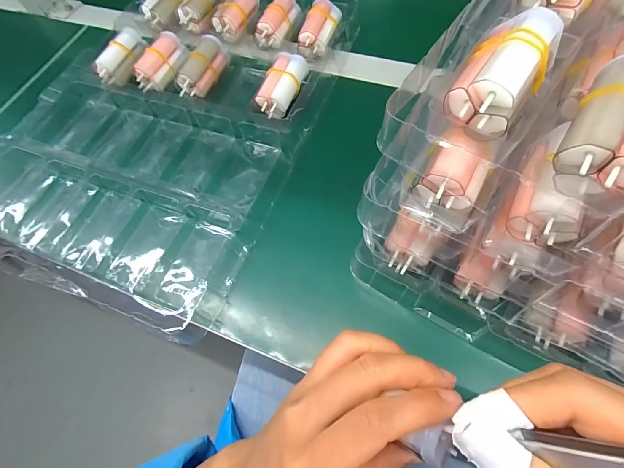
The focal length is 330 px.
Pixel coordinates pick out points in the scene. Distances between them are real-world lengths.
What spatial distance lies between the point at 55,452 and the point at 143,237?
0.844 meters

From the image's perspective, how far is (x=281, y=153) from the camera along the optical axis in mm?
320

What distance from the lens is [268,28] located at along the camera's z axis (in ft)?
1.203

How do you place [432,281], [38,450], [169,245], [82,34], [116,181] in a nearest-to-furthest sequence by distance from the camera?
[432,281] < [169,245] < [116,181] < [82,34] < [38,450]

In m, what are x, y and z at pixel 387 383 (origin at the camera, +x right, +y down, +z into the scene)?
(0.037, 0.074, 0.162)

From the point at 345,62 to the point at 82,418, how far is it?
98.9 centimetres

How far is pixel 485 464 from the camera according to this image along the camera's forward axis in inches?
4.84

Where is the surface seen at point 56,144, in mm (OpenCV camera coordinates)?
(-261, -92, 336)

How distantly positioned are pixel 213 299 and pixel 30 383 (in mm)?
857

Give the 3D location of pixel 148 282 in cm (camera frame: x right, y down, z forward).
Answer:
(-13.5, 4.0, 27.1)

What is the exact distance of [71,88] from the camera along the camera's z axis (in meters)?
0.363

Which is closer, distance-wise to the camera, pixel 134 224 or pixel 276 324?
pixel 276 324

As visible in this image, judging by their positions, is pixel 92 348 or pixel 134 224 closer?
pixel 134 224

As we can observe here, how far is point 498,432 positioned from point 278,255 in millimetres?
193

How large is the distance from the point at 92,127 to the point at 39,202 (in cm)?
9.8

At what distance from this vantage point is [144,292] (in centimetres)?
26.7

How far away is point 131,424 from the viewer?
2.703 feet

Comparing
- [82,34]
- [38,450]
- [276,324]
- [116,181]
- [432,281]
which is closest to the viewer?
[432,281]

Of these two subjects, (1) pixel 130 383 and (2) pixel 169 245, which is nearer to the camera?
(2) pixel 169 245

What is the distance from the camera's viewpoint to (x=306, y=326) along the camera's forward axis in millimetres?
256

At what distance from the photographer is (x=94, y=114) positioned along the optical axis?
0.364 meters

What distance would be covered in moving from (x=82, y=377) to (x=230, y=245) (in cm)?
82.0

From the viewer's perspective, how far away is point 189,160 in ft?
1.078
